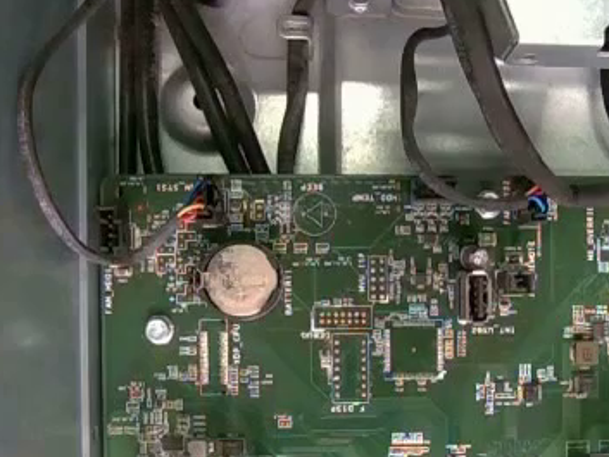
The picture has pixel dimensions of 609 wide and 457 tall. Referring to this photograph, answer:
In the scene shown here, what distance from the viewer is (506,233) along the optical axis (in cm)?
19.5

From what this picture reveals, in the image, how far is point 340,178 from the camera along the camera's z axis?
20.0cm

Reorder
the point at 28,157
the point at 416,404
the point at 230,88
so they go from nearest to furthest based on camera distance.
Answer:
the point at 28,157
the point at 416,404
the point at 230,88

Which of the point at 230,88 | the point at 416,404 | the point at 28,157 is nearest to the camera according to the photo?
the point at 28,157

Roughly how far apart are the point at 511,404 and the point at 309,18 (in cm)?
13.1

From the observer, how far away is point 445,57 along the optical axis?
21.5 cm

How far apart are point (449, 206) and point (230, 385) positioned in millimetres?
82

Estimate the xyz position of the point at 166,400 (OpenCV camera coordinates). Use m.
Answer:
(-0.039, 0.049, 0.197)

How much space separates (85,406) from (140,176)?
0.066 meters

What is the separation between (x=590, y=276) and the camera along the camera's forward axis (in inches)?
7.57

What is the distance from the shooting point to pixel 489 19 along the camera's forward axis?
0.412ft

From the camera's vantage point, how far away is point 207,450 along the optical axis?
0.194 meters

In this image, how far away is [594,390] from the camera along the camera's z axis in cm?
18.9

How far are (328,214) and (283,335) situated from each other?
0.121 ft

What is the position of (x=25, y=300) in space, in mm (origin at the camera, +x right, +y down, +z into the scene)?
(-63, 17, 163)

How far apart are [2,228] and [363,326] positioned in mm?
94

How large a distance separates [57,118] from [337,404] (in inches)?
4.15

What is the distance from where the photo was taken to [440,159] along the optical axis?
211 mm

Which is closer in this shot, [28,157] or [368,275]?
[28,157]

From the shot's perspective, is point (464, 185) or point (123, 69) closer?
point (464, 185)

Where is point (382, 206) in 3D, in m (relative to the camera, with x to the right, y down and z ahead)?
(0.023, -0.006, 0.198)

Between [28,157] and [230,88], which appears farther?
[230,88]

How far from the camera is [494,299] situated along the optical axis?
193 millimetres
